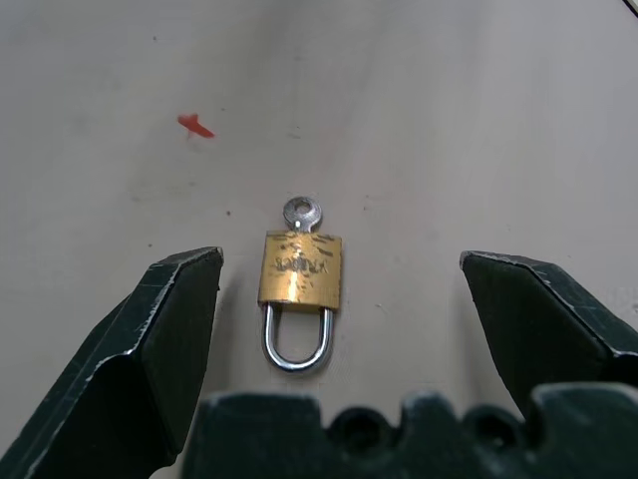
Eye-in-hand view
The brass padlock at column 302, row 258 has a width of 0.023 metres.
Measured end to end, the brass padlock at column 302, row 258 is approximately 0.056 metres.
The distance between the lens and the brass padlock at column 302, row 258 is 0.116 metres.
